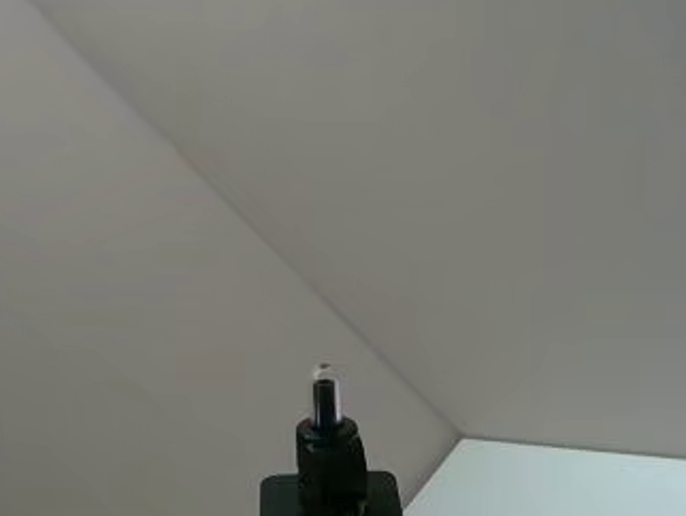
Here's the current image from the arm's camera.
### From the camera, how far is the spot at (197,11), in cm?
Around 55.5 cm.

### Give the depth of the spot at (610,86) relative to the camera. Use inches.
Around 14.8 in.

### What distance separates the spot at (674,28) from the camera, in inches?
Around 13.0 in.

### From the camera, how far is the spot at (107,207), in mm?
Around 751 mm.

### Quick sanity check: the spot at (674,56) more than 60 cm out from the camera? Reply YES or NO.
NO.

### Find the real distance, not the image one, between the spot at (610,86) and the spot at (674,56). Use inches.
Around 1.5 in.

